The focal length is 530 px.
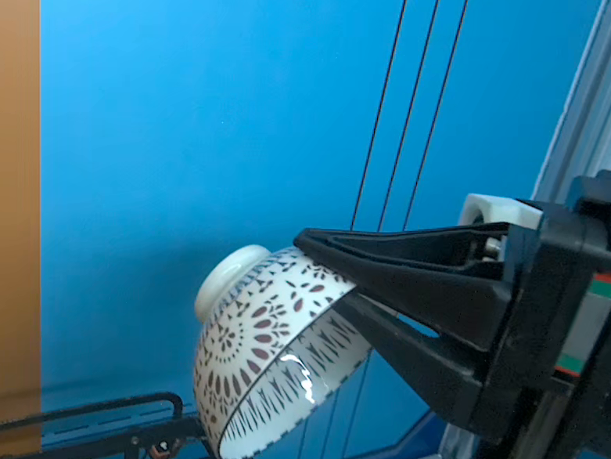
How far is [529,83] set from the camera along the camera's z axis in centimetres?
65.3

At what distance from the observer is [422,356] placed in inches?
8.06

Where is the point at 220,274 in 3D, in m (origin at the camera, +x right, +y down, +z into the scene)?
(-0.040, 0.020, 0.248)

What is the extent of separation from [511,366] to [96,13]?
0.315 m

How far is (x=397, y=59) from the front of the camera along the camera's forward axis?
1.754 feet

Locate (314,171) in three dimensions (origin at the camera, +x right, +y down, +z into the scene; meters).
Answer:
(0.004, -0.052, 0.528)

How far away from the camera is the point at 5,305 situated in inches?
15.10

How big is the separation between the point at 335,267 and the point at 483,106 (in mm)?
457

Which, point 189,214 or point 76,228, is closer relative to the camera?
point 76,228

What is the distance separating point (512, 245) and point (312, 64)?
0.985ft

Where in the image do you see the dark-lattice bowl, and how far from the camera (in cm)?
(270,347), 20.6 cm

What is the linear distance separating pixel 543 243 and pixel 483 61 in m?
0.461

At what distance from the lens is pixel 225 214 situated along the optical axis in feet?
1.589

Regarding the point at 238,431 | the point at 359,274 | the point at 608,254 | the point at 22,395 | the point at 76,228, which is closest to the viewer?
the point at 608,254

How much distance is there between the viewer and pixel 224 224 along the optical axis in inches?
19.18

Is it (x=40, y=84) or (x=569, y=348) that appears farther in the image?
(x=40, y=84)

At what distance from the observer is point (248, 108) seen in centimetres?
45.6

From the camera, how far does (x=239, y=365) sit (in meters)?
0.209
